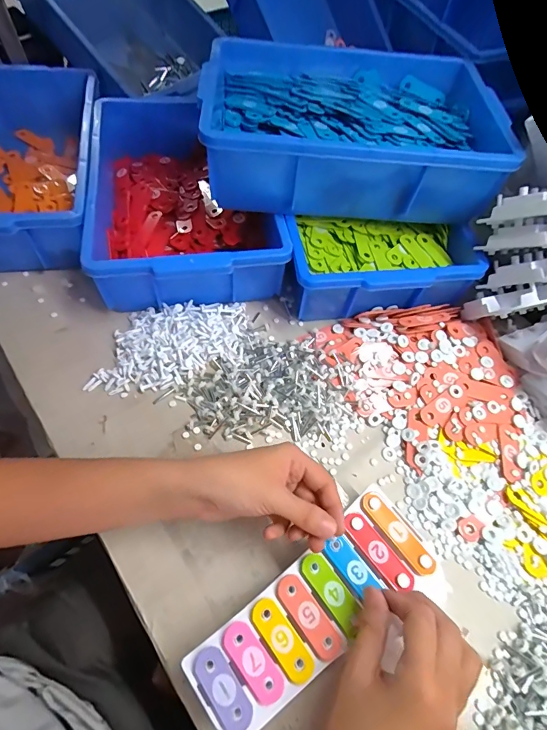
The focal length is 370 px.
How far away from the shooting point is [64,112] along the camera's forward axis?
66.8 cm

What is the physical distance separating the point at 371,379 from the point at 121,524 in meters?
0.317

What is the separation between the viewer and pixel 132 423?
0.428 meters

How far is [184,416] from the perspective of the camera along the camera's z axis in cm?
43.5

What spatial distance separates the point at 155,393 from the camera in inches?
17.55

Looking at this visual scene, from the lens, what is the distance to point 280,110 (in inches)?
20.64

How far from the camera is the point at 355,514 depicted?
0.362 meters

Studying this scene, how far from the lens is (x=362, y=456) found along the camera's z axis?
0.434 m

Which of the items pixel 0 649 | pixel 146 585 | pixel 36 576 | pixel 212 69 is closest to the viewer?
pixel 146 585

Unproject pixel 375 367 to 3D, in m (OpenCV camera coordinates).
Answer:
(0.129, 0.003, 0.474)

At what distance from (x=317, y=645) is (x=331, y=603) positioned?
32 mm

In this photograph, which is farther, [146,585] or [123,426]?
[123,426]

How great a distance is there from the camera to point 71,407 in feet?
1.400

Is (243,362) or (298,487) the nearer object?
(298,487)

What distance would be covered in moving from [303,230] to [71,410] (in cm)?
36.8

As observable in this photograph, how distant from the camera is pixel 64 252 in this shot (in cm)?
49.6

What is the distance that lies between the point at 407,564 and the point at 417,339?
0.893 feet

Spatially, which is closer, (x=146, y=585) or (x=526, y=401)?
(x=146, y=585)

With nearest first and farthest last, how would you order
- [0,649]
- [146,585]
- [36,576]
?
[146,585], [0,649], [36,576]

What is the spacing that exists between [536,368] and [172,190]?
56.3cm

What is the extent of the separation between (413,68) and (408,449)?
1.795 ft

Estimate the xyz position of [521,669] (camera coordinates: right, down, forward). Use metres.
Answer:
(0.220, 0.270, 0.332)

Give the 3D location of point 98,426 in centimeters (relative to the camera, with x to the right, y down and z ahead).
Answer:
(-19.5, 6.8, 41.8)
